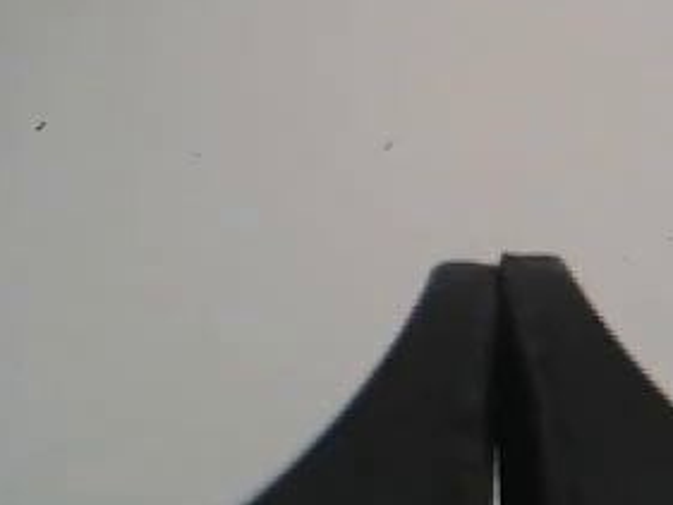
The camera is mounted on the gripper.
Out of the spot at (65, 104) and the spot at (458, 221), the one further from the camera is the spot at (65, 104).
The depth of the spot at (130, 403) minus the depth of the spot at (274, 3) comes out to -10.9 cm.
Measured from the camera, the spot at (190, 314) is 40.3 cm away.
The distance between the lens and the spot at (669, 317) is 30.2 cm.
